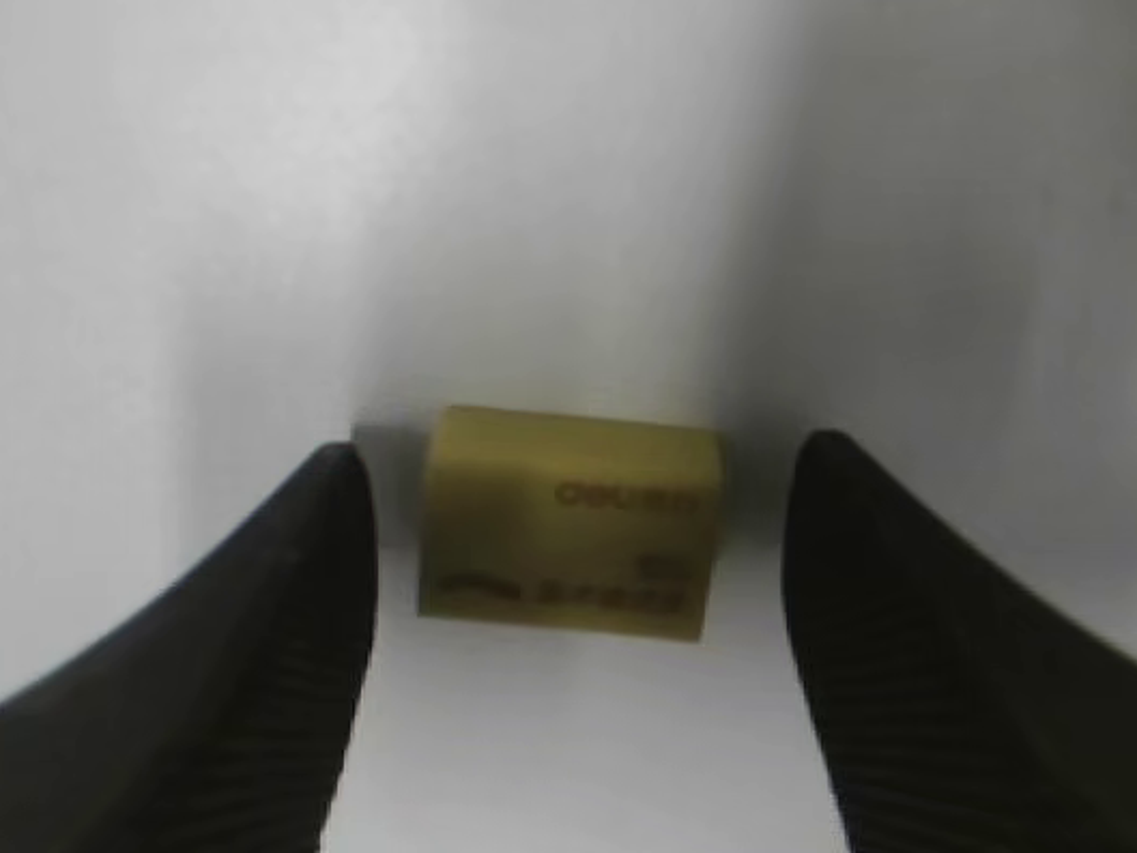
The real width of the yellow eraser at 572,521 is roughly 0.022 metres.
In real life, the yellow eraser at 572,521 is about 0.031 metres long.
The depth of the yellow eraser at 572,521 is 0.109 metres.
